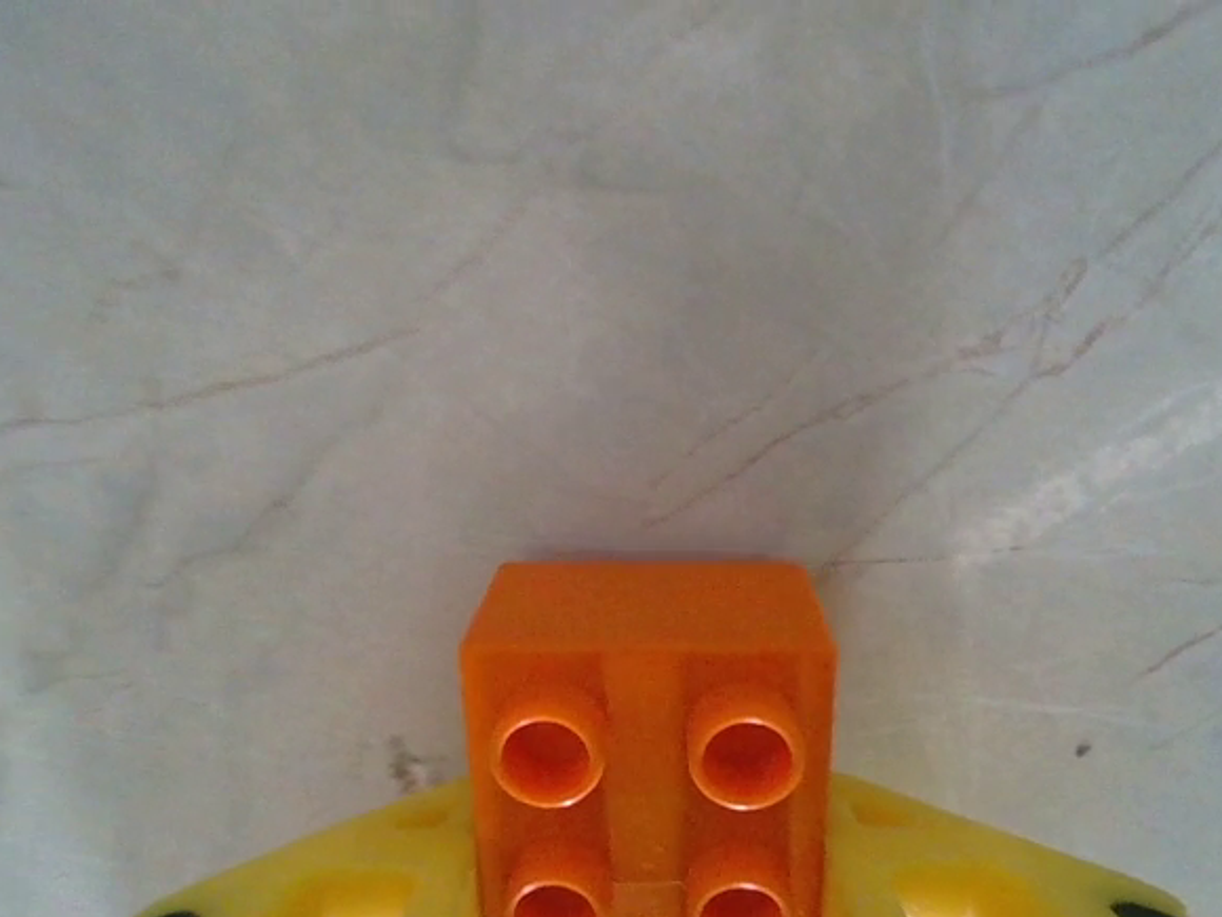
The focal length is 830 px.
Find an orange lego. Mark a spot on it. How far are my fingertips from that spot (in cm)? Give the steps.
Where the fingertips would meet: at (650, 821), depth ≈ 9.3 cm
Orange lego: at (647, 705), depth ≈ 7.1 cm
Forward = object depth - fingertip depth = 7.1 - 9.3 = -2.2 cm
Right of the fingertips ≈ 0.0 cm
Down from the fingertips ≈ -1.8 cm
Straight-line distance = sqrt(forward^2 + right^2 + down^2) = sqrt((-2.2)^2 + 0.0^2 + (-1.8)^2) = 2.8 cm
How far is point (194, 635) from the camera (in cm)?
9.6
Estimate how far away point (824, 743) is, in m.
0.071
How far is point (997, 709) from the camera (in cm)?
9.1
